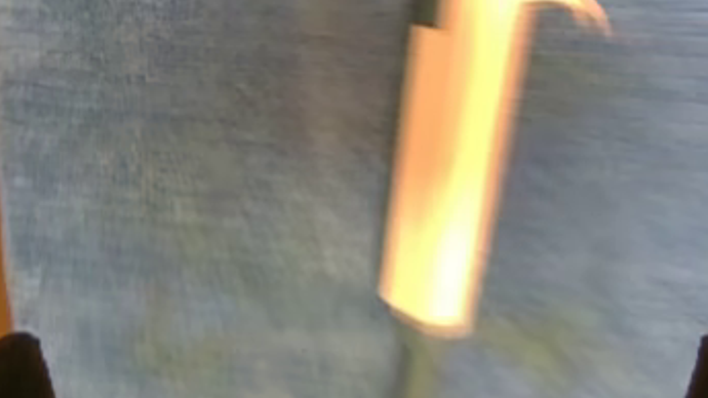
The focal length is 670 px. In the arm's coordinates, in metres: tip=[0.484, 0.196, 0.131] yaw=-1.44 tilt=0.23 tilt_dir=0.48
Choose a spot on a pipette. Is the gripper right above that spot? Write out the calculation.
Pipette: at (450, 169)
Going straight down, the gripper lands at: (411, 141)
Offset right in the picture ≈ 0.013 m
Offset up in the picture ≈ -0.007 m
Picture right, in the arm's axes = (cos(yaw), sin(yaw)) = (cos(-1.44), sin(-1.44)) = (0.130, -0.991)
Picture up, in the arm's axes = (-sin(yaw), cos(yaw)) = (0.991, 0.130)
Move = offset right · picture right + offset up · picture up = 0.013 · (0.130, -0.991) + (-0.007) · (0.991, 0.130) = (-0.005, -0.014) m
Goal = tip + move = (0.484, 0.196) + (-0.005, -0.014) = (0.479, 0.182) m
Length of the move = √((-0.005)² + (-0.014)²) = 0.015 m
Lined up (within 0.02 m)? 0.015 < 0.02, so yes
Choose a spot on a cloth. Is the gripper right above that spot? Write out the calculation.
Cloth: at (163, 66)
Going straight down, the gripper lands at: (411, 141)
Offset right in the picture ≈ -0.088 m
Offset up in the picture ≈ 0.022 m
Picture right, in the arm's axes = (cos(yaw), sin(yaw)) = (cos(-1.44), sin(-1.44)) = (0.130, -0.991)
Picture up, in the arm's axes = (-sin(yaw), cos(yaw)) = (0.991, 0.130)
Move = offset right · picture right + offset up · picture up = -0.088 · (0.130, -0.991) + 0.022 · (0.991, 0.130) = (0.010, 0.090) m
Goal = tip + move = (0.484, 0.196) + (0.010, 0.090) = (0.494, 0.286) m
Length of the move = √(0.010² + 0.090²) = 0.091 m
Lined up (within 0.02 m)? 0.091 ≥ 0.02, so no
